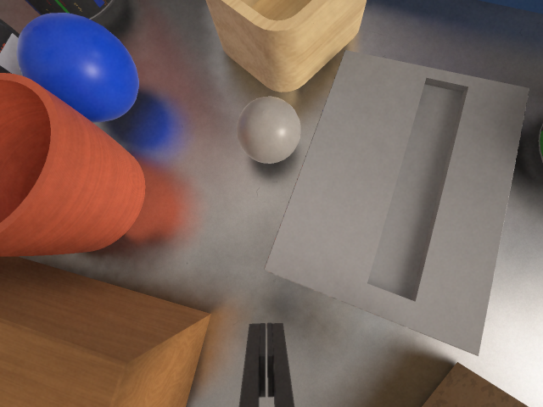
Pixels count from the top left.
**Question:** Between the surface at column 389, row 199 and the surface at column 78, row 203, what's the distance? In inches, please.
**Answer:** 7 in

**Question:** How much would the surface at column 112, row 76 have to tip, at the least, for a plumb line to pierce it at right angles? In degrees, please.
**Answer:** 77°

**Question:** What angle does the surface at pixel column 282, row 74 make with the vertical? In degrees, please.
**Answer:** 0°

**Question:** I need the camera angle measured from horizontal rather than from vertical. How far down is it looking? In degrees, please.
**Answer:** 75°

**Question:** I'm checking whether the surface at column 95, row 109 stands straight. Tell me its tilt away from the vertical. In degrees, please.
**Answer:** 1°

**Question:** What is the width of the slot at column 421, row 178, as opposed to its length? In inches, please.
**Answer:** 1 in

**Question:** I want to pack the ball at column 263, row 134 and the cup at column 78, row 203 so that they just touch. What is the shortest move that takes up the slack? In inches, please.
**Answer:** 3 in

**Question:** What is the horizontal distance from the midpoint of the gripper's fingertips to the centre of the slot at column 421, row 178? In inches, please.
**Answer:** 5 in

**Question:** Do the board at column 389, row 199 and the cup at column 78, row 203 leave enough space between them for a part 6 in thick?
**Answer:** No

